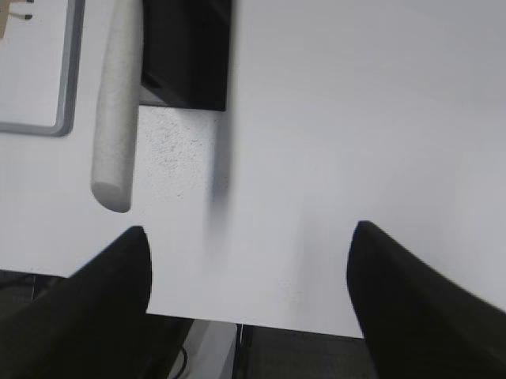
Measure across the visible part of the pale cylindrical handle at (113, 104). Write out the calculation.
Actual span ≈ 1.9 cm
Endpoints: (98, 103), (137, 106)
Span in the image = √((137 - 98)² + (106 - 103)²) = 39 px
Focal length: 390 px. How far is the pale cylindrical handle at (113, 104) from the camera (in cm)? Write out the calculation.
Distance = focal length · actual span / span in the image = 390 · 1.9 / 39 = 19.0 cm
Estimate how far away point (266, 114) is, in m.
0.335
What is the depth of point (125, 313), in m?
0.100
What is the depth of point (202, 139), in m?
0.337
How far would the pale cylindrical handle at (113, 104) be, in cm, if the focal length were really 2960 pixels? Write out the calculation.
Distance = focal length · actual span / span in the image = 2960 · 1.9 / 39 = 144.2 cm
